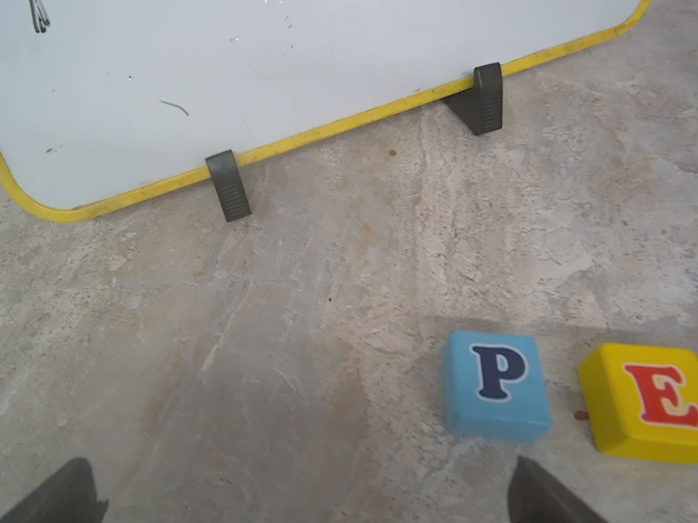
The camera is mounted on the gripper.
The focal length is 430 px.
Prompt: For a 6 centimeters opening, is the cube at x=495, y=399 narrow enough?
Response: Yes

Prompt: Between the block at x=652, y=407 and the cube at x=495, y=399, what's the distance? A rough figure will do.
Response: 5 centimeters

Prompt: Give the depth of the block at x=652, y=407 relative to the camera. A rough figure will do.
Response: 13 centimeters

Prompt: Looking at this photo, what's the depth of the cube at x=495, y=399? A rough figure will do.
Response: 13 centimeters

